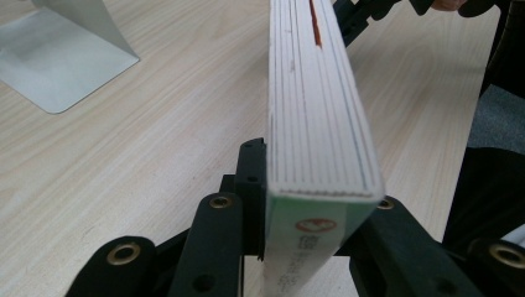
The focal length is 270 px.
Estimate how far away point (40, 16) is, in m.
0.27
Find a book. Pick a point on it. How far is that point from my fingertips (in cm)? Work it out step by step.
Where the fingertips would meet: pixel (285, 166), depth ≈ 11.4 cm
Book: pixel (325, 194), depth ≈ 4.8 cm
Ahead = object depth − fingertip depth = 4.8 − 11.4 = -6.6 cm
Right of the fingertips ≈ 0.2 cm
Down from the fingertips ≈ 0.1 cm
Total distance = √(ahead² + right² + down²) = √((-6.6)² + 0.2² + 0.1²) = 6.6 cm
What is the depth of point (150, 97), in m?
0.22
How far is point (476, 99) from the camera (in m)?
0.25
